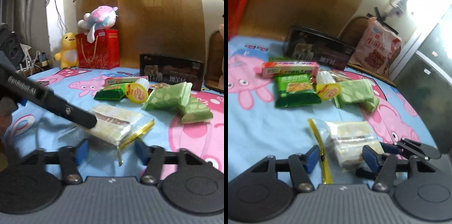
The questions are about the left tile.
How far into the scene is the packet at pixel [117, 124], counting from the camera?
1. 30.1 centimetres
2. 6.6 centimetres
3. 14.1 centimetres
3. 14.1 centimetres
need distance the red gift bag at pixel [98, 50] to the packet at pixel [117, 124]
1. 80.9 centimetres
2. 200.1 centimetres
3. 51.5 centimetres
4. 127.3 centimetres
3. 51.5 centimetres
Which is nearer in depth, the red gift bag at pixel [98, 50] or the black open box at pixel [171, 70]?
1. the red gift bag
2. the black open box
2. the black open box
